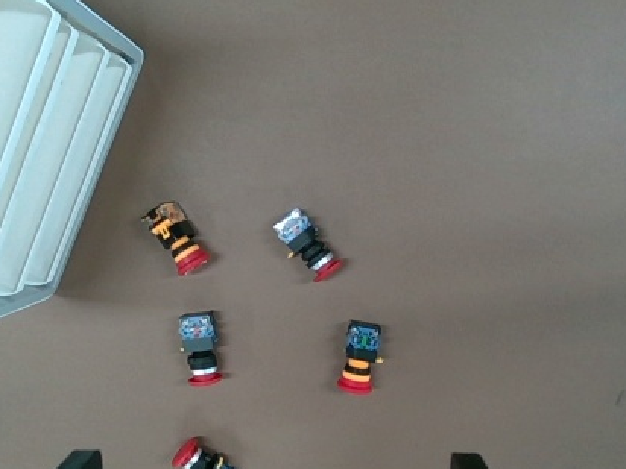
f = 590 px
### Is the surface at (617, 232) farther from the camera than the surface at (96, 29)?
Yes.

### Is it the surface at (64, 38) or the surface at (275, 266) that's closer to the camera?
The surface at (64, 38) is closer.

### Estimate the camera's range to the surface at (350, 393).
Maybe 66.0 cm.

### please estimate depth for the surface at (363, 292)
About 65.2 cm from the camera.

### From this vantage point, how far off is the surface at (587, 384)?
Estimated at 65.8 cm.

